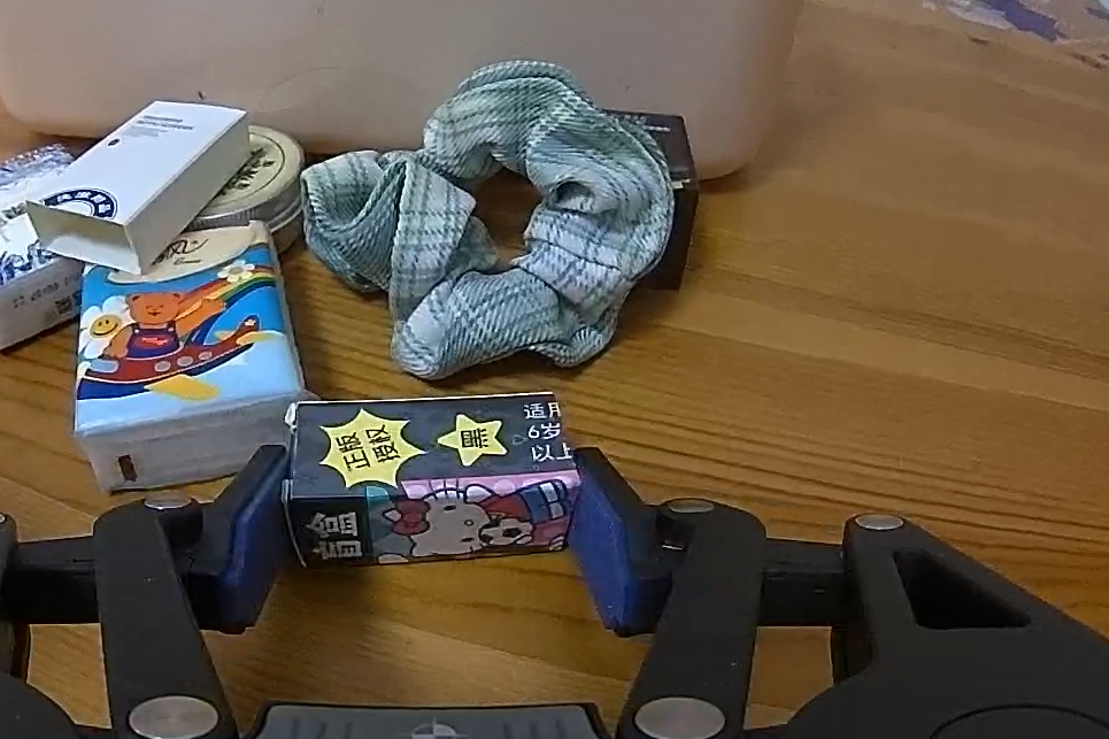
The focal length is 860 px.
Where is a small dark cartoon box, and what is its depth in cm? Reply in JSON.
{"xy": [438, 477], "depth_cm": 13.1}
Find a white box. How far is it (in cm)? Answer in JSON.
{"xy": [163, 182], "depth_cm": 19.7}
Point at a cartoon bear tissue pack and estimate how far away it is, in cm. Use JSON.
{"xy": [179, 355], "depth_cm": 17.1}
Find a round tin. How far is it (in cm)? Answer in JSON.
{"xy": [267, 178], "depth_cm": 22.7}
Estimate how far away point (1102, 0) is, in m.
0.522
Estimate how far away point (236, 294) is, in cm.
18.8
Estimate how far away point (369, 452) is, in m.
0.136
